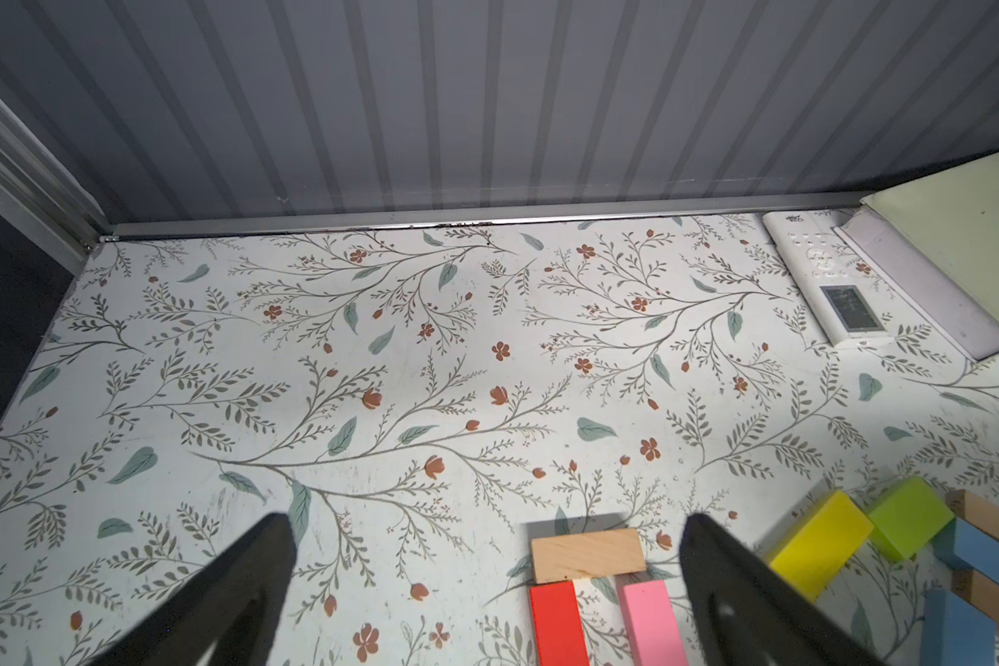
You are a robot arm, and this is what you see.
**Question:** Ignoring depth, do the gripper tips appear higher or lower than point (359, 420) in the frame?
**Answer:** lower

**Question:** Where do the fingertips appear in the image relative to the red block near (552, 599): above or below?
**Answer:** above

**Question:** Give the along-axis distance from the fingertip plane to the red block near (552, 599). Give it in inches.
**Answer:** 3in

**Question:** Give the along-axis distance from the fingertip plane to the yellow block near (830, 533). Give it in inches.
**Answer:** 5in

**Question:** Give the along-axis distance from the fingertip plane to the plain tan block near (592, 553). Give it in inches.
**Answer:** 4in

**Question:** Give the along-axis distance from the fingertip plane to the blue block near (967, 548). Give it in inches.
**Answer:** 5in

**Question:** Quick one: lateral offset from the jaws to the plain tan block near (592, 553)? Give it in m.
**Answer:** right by 0.07m

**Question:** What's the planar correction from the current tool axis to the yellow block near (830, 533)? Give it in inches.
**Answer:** right by 10in; down by 7in

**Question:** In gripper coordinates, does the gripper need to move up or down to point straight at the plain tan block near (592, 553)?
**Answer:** down

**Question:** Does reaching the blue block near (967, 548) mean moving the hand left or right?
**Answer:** right

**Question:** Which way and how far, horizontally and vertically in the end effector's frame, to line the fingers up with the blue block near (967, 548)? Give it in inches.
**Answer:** right by 13in; down by 7in

